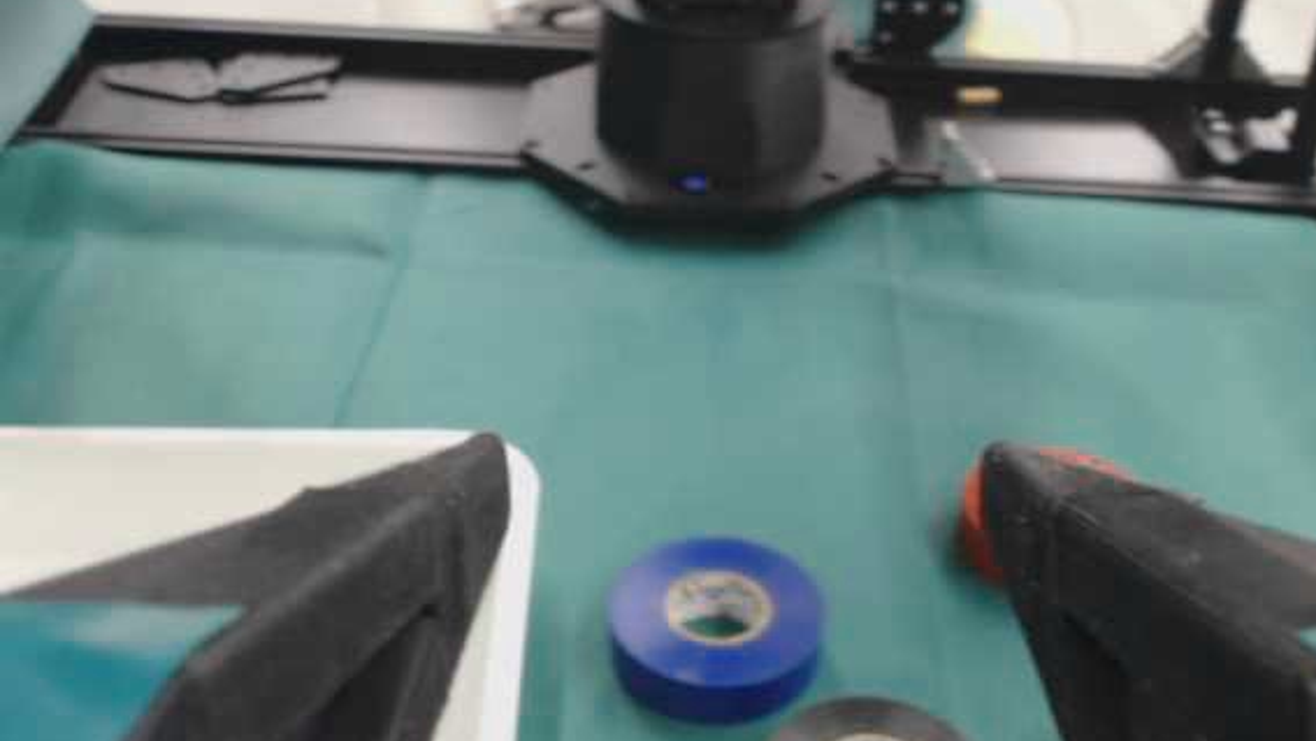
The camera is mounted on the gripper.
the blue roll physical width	7.1 cm.
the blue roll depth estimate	53.3 cm.
